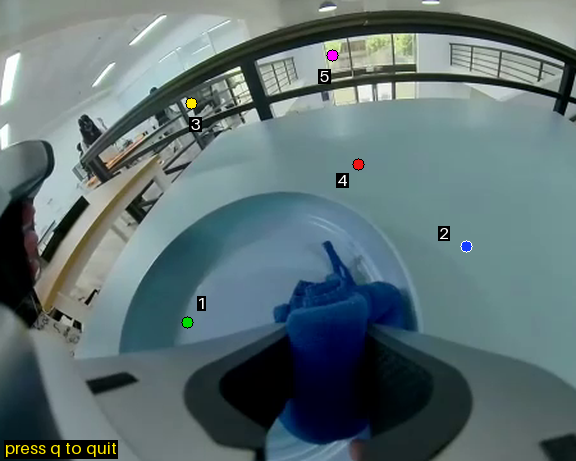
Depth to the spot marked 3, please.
Roughly 265.9 centimeters.
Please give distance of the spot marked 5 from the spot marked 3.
That's roughly 461.6 centimeters.
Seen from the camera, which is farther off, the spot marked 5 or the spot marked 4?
Farther: the spot marked 5
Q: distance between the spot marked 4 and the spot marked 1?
Somewhere around 28.9 centimeters.
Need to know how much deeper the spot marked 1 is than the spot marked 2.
About 4.7 centimeters further away.
